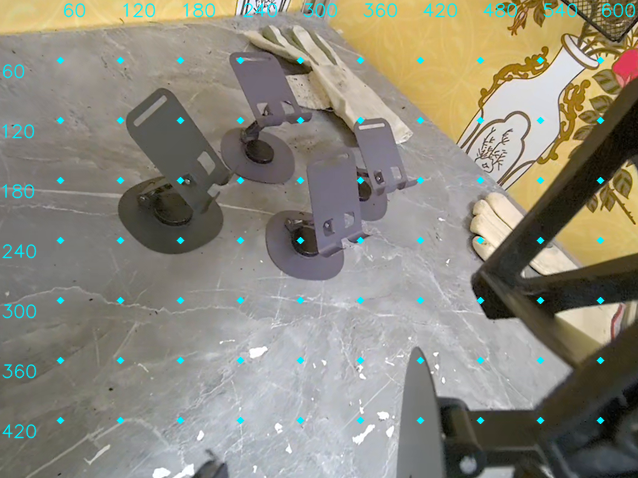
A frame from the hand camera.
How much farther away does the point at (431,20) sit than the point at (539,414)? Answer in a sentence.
Along the optical axis, the point at (431,20) is offset behind the point at (539,414) by 588mm.
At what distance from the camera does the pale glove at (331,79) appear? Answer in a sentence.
From where the picture was taken, the pale glove at (331,79) is about 602mm away.
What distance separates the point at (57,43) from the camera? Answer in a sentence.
The camera is separated from the point at (57,43) by 472mm.
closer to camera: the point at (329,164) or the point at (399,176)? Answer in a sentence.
Of the point at (329,164) and the point at (399,176), the lower depth value goes to the point at (329,164).
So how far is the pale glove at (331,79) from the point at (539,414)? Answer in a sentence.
The pale glove at (331,79) and the point at (539,414) sit about 574mm from each other.
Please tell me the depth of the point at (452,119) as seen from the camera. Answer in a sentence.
In this image, the depth of the point at (452,119) is roughly 714mm.
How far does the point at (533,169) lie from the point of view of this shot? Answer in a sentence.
The picture puts the point at (533,169) at a depth of 656mm.
